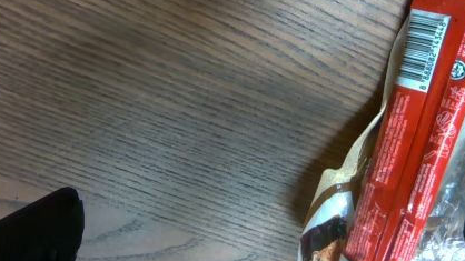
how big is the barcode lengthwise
Probably 3 centimeters.
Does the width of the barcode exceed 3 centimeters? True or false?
False
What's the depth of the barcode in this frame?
Maybe 15 centimeters.
